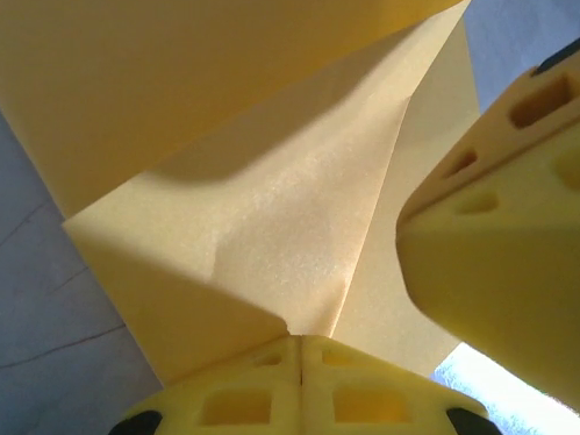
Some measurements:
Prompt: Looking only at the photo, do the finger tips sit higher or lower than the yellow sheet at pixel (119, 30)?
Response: lower

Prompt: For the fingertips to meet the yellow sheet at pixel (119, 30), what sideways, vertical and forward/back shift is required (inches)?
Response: left 1.1 in, up 2.5 in and forward 0.1 in

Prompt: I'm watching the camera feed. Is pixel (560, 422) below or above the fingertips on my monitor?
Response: below

